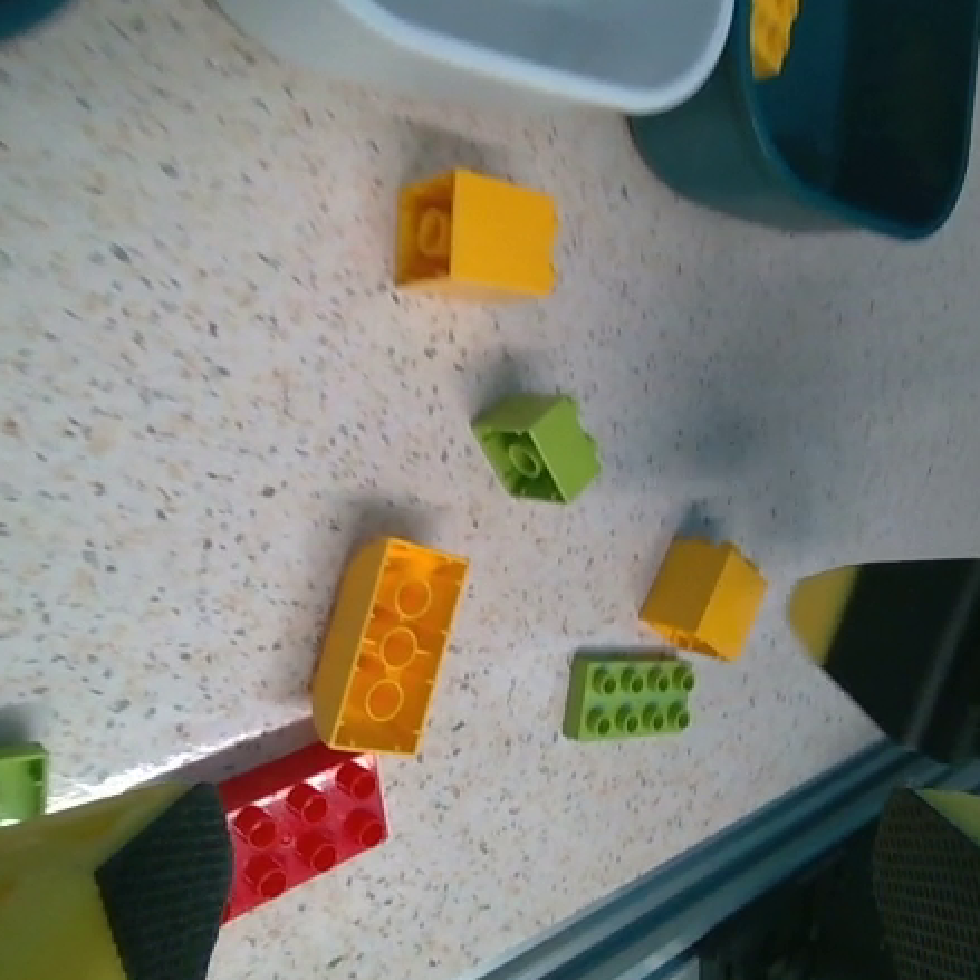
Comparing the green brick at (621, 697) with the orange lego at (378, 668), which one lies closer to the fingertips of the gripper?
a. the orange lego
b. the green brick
a

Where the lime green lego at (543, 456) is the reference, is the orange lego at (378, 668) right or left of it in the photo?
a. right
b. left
b

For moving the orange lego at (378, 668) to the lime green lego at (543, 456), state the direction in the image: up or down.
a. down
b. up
b

